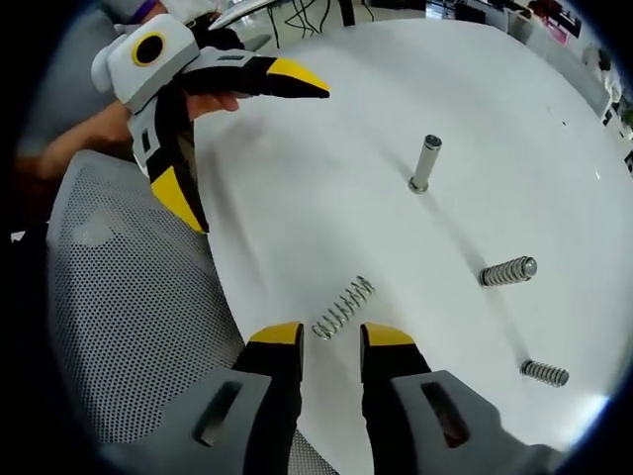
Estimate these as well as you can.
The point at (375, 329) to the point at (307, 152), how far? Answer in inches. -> My estimate is 6.5 in.
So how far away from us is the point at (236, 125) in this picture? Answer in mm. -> Roughly 236 mm from the viewpoint.
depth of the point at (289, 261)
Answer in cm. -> Estimated at 16.1 cm.
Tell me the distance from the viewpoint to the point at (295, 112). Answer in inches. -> 8.6 in from the camera.
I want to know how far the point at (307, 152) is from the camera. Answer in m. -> It's about 0.193 m away.
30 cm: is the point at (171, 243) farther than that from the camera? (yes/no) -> No
